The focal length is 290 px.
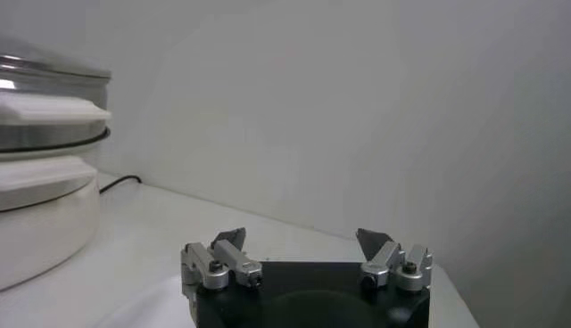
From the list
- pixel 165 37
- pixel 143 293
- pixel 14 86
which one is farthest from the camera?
pixel 165 37

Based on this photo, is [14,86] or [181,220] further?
[181,220]

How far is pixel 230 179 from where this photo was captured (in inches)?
23.19

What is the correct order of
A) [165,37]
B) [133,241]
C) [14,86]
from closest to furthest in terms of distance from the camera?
[14,86]
[133,241]
[165,37]

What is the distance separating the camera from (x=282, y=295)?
0.135 meters

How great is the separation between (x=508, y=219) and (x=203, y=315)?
55.5 centimetres

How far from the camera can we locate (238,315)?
0.397ft

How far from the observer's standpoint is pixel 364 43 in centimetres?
48.9

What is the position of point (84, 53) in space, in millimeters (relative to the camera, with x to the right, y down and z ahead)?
(-430, -234, 608)

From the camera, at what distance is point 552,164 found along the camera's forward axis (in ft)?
1.527

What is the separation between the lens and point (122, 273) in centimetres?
35.6

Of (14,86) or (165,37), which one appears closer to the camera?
(14,86)

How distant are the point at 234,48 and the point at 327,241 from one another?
39.8 cm

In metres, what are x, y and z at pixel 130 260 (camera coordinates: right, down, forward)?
(-0.208, 0.125, 0.381)

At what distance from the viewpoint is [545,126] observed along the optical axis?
0.456m

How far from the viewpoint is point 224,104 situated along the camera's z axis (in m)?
0.562

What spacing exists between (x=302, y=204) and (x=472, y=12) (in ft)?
1.384

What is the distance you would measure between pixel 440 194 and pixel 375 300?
43.9 centimetres

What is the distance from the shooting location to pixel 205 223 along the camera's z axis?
20.42 inches

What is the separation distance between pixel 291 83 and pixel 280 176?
0.174 m

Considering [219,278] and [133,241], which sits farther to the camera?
[133,241]

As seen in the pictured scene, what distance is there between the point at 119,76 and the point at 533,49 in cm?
73.8

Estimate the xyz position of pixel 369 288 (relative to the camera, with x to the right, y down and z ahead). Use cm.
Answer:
(4.0, 6.1, 14.5)
